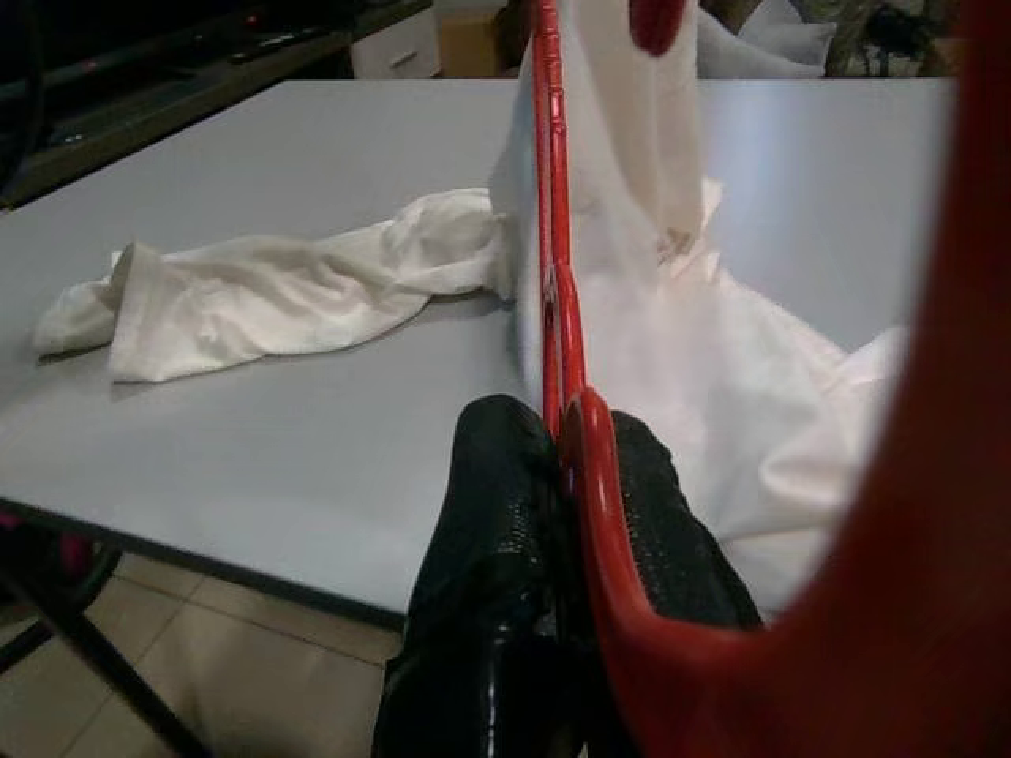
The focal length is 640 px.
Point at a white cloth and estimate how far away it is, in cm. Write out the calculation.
Position in the image: (237, 300)
Edge pixels: (36, 330), (504, 254)
Span in the image = √((504 − 36)² + (330 − 254)²) = 474 px
Real span ≈ 28.5 cm
Depth = focal length × real span ÷ span in the image = 640 × 28.5 ÷ 474 = 38.5 cm
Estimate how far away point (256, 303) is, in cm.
37.2
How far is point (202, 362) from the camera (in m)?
0.35
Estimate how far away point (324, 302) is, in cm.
37.2
